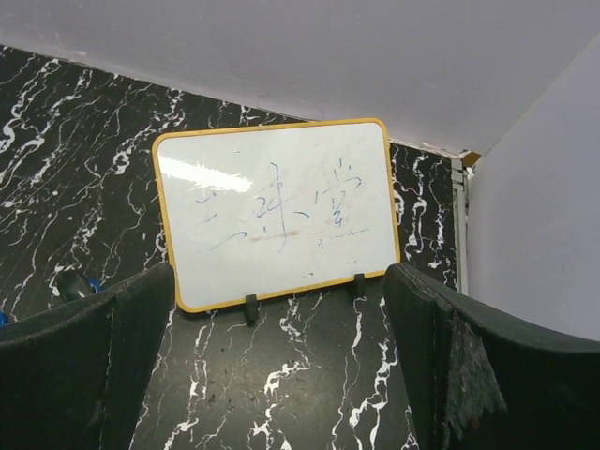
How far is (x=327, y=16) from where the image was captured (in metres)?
0.517

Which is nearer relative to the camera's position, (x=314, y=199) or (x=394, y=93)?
(x=314, y=199)

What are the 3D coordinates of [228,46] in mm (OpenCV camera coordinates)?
(-116, -290, 585)

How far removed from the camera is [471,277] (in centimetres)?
58.8

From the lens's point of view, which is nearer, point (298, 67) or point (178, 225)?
point (178, 225)

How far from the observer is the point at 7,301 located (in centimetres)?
43.5

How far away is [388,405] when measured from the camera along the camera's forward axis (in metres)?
0.451

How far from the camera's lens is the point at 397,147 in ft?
2.188

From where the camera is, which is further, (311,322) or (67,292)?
(311,322)

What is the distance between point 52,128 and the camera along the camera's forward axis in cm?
56.3

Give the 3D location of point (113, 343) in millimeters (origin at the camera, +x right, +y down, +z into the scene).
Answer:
(-50, 31, 98)

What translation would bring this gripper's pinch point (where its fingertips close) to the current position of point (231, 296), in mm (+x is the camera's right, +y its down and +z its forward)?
(-76, 66, 298)

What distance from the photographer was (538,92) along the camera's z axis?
1.812ft

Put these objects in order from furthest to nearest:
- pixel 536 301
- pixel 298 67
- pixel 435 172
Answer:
pixel 435 172 > pixel 298 67 > pixel 536 301

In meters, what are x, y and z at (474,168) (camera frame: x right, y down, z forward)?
(0.325, -0.112, 0.684)

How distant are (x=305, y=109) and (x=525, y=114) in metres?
0.358

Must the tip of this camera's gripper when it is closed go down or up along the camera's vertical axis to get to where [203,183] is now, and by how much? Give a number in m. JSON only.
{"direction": "up", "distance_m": 0.070}

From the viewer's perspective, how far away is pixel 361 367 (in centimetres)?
46.8

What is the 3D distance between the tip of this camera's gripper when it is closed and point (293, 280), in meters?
0.324

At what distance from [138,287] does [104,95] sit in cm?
62.1

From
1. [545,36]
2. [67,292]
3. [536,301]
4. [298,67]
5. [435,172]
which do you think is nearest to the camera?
[67,292]

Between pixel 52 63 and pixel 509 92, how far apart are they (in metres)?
0.756

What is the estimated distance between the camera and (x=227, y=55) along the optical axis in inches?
23.55

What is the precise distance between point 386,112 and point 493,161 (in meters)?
0.200

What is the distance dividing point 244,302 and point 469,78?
468 millimetres

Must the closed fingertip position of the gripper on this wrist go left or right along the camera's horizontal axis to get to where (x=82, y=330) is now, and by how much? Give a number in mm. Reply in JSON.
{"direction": "left", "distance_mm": 42}

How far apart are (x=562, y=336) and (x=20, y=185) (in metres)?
0.628
